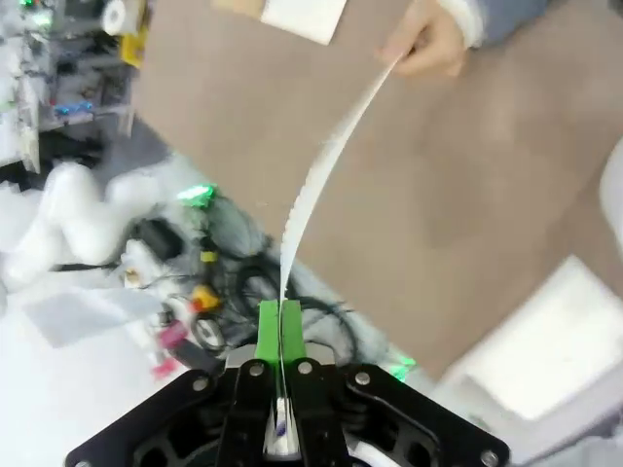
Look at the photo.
The point at 555,424 is how far from the camera?
a: 723 mm b: 399 mm
b
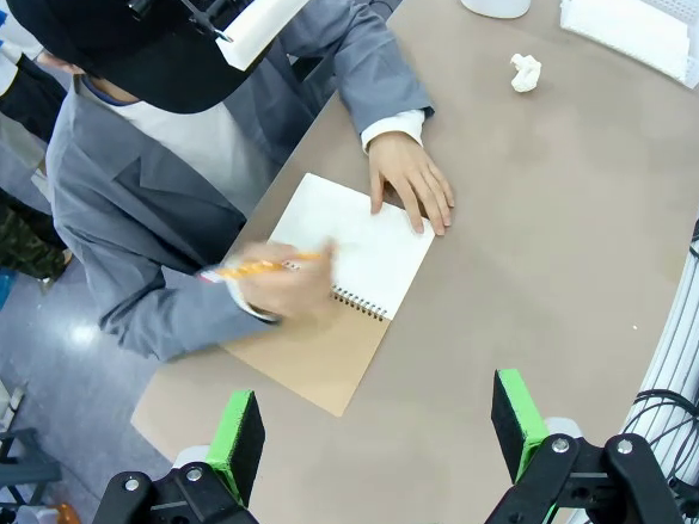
The point at 72,415 is how far from the camera?
a: 192 mm b: 1584 mm c: 388 mm d: 784 mm
b
